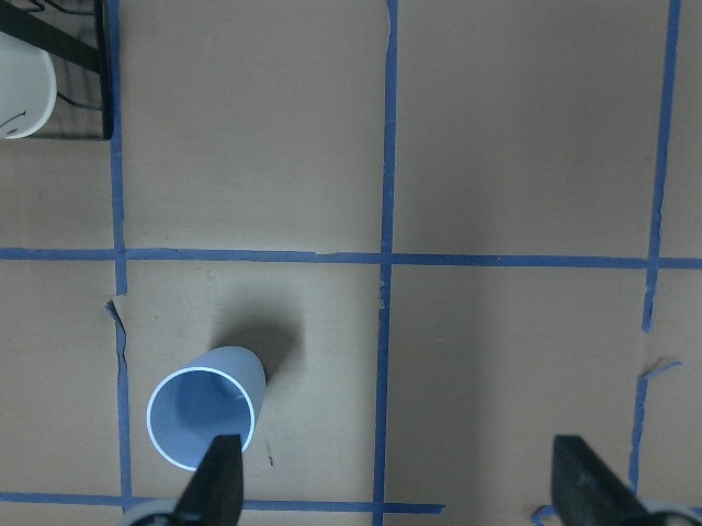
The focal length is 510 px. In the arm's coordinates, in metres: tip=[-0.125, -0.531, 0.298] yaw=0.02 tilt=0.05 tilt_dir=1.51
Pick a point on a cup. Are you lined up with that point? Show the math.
Cup: pixel (208, 409)
Spot straight below the gripper: (369, 306)
Error right in the image ≈ -0.145 m
Error up in the image ≈ -0.084 m
Image right, in the arm's axes = (cos(yaw), sin(yaw)) = (cos(0.02), sin(0.02)) = (1.000, 0.020)
Image up, in the arm's axes = (-sin(yaw), cos(yaw)) = (-0.020, 1.000)
Move = error right × image right + error up × image up = -0.145 × (1.000, 0.020) + (-0.084) × (-0.020, 1.000) = (-0.143, -0.087) m
Target = tip + move = (-0.125, -0.531) + (-0.143, -0.087) = (-0.268, -0.618) m
Distance to move = √((-0.143)² + (-0.087)²) = 0.167 m
Lined up (within 0.02 m)? 0.167 ≥ 0.02, so no
